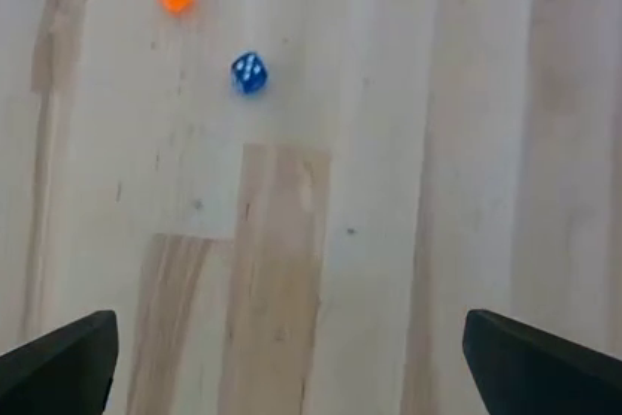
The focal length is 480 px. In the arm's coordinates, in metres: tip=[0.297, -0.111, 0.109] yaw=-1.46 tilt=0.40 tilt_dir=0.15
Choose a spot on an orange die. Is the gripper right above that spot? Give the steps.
Orange die: at (175, 5)
Where the gripper would land: (278, 295)
Gap right in the picture ~ -0.049 m
Gap up in the picture ~ 0.140 m
Picture right, in the arm's axes = (cos(yaw), sin(yaw)) = (cos(-1.46), sin(-1.46)) = (0.111, -0.994)
Picture up, in the arm's axes = (-sin(yaw), cos(yaw)) = (0.994, 0.111)
Move = gap right * picture right + gap up * picture up = -0.049 * (0.111, -0.994) + 0.140 * (0.994, 0.111) = (0.134, 0.064) m
Target = tip + move = (0.297, -0.111) + (0.134, 0.064) = (0.431, -0.047) m
Length of the move = sqrt(0.134**2 + 0.064**2) = 0.148 m
Lined up (within 0.02 m)? 0.148 >= 0.02, so no
